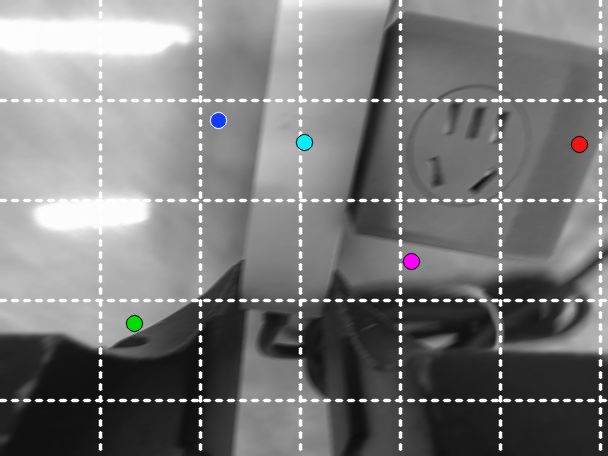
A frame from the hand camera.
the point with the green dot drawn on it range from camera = 0.171 m
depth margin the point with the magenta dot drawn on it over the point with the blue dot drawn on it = 0.050 m
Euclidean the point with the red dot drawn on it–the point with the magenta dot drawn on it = 0.109 m
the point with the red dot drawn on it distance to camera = 0.096 m
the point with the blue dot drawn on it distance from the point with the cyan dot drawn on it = 0.058 m
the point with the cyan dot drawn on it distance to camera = 0.104 m
